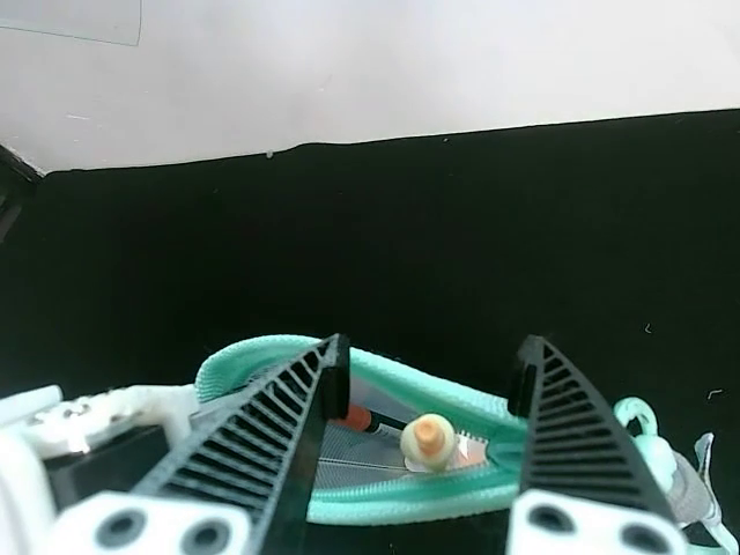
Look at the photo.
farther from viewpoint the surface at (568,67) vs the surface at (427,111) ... surface at (427,111)
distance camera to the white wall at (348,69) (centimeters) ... 41.3
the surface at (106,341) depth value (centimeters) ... 49.7
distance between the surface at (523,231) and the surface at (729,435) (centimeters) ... 17.9
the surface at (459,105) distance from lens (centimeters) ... 42.4
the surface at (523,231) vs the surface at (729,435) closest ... surface at (729,435)
